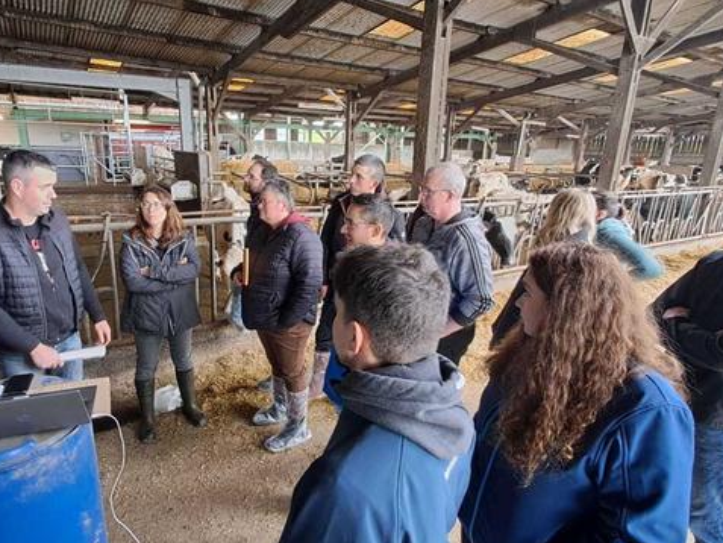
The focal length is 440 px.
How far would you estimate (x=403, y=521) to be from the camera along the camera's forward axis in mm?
829

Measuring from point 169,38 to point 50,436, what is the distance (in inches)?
385

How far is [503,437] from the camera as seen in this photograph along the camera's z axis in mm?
1241

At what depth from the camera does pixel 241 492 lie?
2.63 metres

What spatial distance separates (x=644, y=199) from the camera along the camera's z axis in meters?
9.22

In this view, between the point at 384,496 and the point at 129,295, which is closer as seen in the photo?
the point at 384,496

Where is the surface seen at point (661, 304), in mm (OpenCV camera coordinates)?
(1434, 164, 2320)

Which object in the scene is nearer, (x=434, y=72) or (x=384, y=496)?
(x=384, y=496)

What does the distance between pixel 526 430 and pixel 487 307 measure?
152 cm

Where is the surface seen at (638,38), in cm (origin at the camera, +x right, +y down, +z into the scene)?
(400, -342, 704)

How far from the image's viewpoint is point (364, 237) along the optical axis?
252cm

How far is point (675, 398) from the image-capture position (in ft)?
3.78

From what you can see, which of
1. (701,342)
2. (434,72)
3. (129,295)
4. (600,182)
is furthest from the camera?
(600,182)

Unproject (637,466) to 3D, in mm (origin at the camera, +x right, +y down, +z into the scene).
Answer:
(639, 463, 1112)

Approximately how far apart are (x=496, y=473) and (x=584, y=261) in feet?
2.17

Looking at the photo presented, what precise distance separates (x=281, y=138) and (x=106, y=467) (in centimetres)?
2998

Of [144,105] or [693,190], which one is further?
[144,105]

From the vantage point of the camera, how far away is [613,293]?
1175mm

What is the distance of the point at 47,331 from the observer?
7.42ft

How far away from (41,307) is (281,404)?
5.83 ft

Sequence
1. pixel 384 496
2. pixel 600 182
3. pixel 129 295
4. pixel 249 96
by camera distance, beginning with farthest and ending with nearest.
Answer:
pixel 249 96 > pixel 600 182 > pixel 129 295 > pixel 384 496

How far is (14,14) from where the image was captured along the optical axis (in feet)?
23.0

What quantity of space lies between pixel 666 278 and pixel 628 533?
25.6 ft
